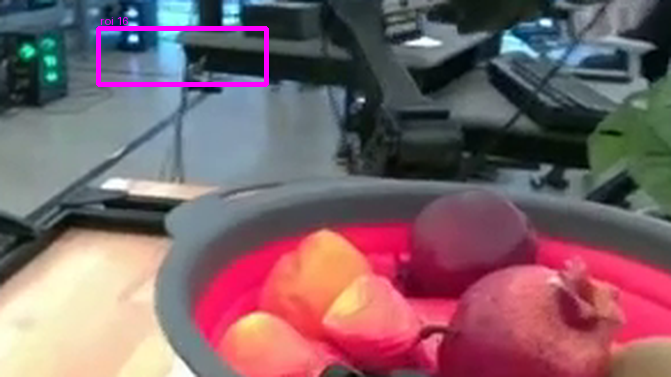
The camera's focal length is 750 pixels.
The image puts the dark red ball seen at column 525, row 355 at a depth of 19.1cm.
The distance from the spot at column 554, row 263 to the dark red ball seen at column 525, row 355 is 11.4cm.
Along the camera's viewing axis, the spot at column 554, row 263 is 29.8cm out.
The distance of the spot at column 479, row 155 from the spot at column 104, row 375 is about 83.9cm.
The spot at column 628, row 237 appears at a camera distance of 28.1cm.
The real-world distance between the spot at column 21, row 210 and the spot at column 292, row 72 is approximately 249.1cm.
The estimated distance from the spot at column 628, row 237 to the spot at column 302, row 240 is 12.3cm.
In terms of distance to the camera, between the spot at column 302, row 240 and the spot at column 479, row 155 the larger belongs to the spot at column 479, row 155.
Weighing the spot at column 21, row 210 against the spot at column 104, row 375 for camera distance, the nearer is the spot at column 104, row 375.
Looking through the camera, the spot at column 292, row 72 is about 127.3cm away.
